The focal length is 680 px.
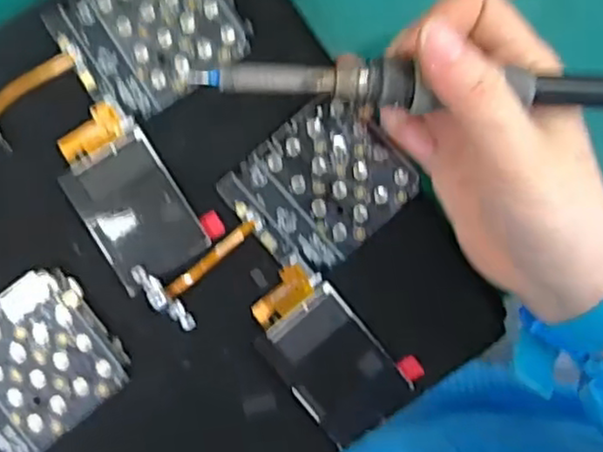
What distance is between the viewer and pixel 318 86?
0.243 m

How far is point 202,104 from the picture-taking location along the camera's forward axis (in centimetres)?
30.2

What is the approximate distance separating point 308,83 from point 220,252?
101 mm

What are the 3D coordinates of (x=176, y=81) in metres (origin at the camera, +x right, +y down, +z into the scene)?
(-0.057, -0.067, 0.300)

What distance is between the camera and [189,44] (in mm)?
297

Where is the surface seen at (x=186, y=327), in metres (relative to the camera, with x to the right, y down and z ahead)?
(-0.052, 0.044, 0.314)

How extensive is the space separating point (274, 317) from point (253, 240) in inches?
1.40

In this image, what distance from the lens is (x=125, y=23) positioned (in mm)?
293

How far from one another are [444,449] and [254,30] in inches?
9.87

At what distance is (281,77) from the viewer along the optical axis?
24.5 cm

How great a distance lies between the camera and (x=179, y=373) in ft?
1.048

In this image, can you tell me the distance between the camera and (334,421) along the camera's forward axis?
1.059ft

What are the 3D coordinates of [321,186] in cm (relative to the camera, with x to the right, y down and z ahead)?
(0.9, -1.9, 31.0)

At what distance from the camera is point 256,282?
0.314 metres

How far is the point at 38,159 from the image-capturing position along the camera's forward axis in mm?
297

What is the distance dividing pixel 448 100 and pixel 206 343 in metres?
0.159
